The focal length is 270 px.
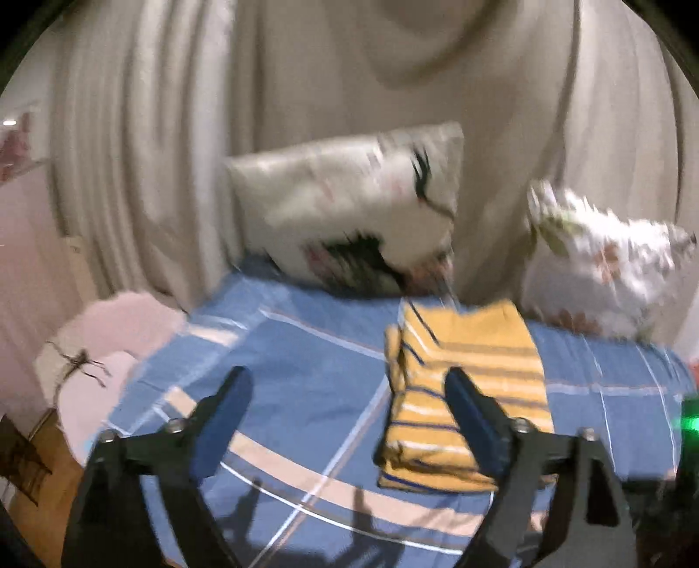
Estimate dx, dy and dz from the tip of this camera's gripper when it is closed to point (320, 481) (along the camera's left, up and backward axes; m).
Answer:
(0.029, -0.155, -0.090)

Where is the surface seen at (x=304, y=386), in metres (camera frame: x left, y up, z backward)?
(0.057, -0.120, -0.328)

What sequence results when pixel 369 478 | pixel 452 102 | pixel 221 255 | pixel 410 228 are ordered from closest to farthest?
pixel 369 478
pixel 452 102
pixel 410 228
pixel 221 255

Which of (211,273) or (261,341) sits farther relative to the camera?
(211,273)

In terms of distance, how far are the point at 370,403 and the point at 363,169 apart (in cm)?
32.3

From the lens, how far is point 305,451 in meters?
0.249

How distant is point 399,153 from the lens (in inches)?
13.61

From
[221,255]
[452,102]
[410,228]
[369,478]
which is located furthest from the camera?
[221,255]

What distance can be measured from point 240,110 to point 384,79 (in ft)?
0.928

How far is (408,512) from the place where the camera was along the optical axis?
19.2 cm

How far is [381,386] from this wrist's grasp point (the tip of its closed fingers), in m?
0.224

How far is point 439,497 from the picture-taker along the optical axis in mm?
203

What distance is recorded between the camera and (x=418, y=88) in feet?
1.020

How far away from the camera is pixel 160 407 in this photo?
10.12 inches

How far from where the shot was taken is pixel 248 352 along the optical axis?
0.367m

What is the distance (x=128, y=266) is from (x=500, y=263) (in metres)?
1.093

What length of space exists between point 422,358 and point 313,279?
11.75 inches

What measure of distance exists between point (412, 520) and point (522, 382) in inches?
8.15

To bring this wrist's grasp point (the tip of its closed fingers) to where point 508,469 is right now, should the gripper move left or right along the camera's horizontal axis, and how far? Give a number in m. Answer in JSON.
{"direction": "right", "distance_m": 0.043}

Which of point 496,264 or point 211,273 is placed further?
point 211,273

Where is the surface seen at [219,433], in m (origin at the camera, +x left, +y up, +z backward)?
(0.044, -0.047, -0.073)

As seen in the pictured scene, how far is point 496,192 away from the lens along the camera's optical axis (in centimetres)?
38.2

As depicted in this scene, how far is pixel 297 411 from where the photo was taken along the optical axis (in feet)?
0.966

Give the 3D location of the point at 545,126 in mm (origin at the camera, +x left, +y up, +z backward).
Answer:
(-308, 261, -271)

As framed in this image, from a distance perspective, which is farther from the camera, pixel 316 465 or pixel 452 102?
pixel 452 102

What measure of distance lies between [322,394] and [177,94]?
2.065 ft

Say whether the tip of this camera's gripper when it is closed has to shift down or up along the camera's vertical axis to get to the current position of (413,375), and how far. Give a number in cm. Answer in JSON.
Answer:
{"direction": "down", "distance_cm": 5.6}
